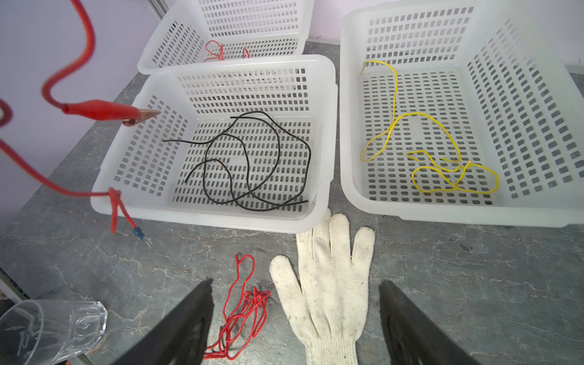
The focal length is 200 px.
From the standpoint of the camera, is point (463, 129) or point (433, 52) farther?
point (433, 52)

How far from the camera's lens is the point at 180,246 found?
0.356m

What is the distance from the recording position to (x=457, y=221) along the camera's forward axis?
0.670 feet

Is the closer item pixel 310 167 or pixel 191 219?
pixel 191 219

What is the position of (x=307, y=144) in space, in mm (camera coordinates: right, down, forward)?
(24, -55, 381)

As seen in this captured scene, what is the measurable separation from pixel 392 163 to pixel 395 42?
0.728ft

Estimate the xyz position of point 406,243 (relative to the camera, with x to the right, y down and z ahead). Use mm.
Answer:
(161, 92, 296)

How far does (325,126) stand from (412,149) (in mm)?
176

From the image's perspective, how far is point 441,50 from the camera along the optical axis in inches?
15.17

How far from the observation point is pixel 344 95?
29.0 centimetres

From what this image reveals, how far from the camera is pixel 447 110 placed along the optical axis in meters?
0.362

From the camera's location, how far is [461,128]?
34.5 centimetres

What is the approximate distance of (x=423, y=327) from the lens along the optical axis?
6.5cm

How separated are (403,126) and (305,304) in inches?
12.43

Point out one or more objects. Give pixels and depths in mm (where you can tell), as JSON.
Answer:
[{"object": "white glove", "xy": [328, 277], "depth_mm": 286}, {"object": "yellow cable", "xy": [449, 170]}, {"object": "black cable", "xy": [248, 159]}]

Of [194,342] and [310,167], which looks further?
[310,167]

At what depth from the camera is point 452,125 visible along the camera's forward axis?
13.76 inches

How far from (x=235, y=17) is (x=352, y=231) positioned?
0.557 metres
